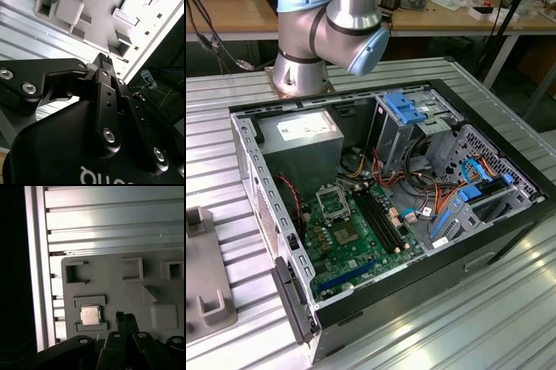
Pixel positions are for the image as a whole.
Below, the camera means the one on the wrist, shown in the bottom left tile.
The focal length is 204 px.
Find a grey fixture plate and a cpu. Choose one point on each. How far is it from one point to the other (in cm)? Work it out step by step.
Grey fixture plate: at (122, 285), depth: about 36.1 cm
Cpu: at (90, 314), depth: about 35.0 cm
Difference across the image: about 7.5 cm
Depth difference = 36.1 - 35.0 = 1.1 cm
Straight-line distance = sqrt(difference across the image^2 + depth difference^2) = sqrt(7.5^2 + 1.1^2) = 7.6 cm
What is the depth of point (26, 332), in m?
1.217
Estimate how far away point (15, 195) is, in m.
1.203
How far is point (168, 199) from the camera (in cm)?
36.5
